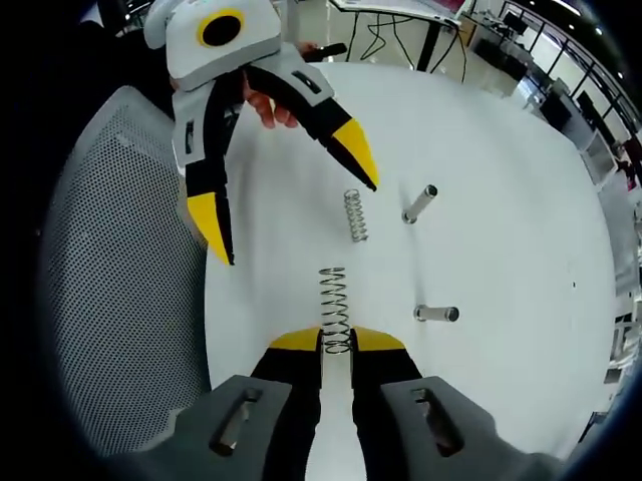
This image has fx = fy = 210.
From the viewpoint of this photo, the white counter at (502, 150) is 10 inches away.
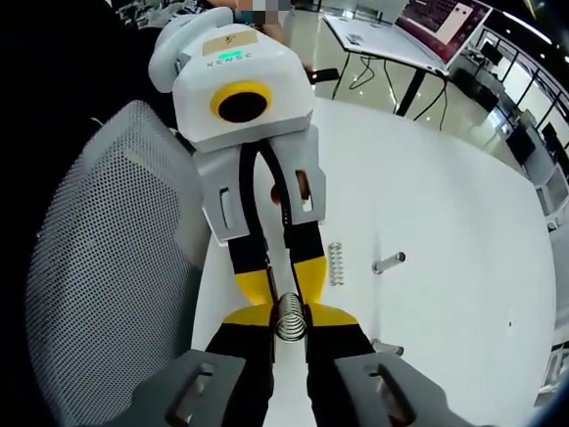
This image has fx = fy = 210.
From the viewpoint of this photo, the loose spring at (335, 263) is 10 inches away.
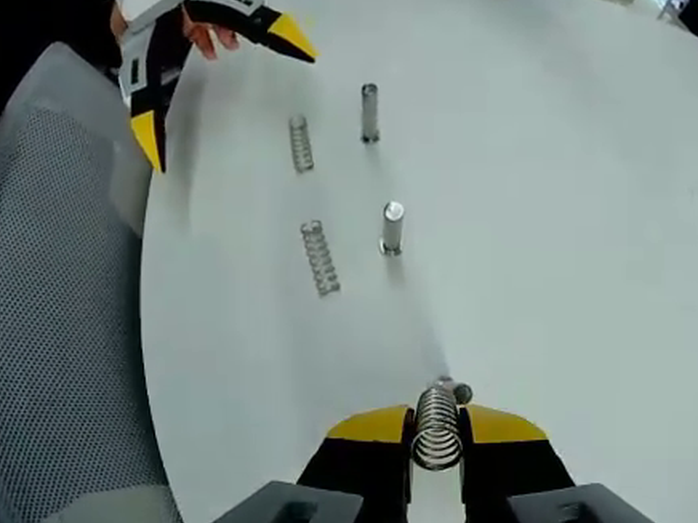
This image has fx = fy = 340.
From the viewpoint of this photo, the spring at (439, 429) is 4 inches away.
